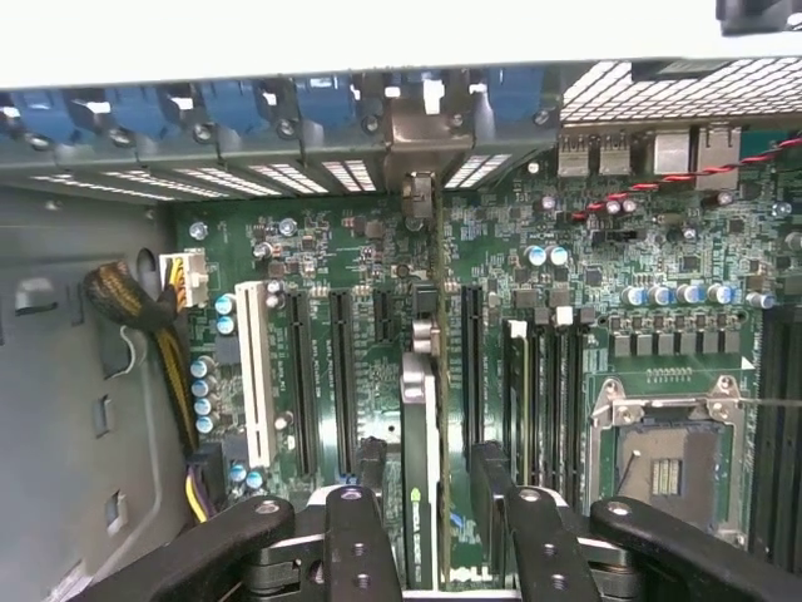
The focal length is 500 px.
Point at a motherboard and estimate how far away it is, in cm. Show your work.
Location: (589, 325)
Endpoints: (196, 405), (759, 349)
Size in the image = sqrt((759 - 196)**2 + (405 - 349)**2) = 566 px
Actual size ~ 27.2 cm
Distance = focal length * actual size / size in the image = 500 * 27.2 / 566 = 24.0 cm
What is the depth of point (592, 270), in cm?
23.1
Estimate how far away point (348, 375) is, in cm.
23.7
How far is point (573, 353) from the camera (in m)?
0.233
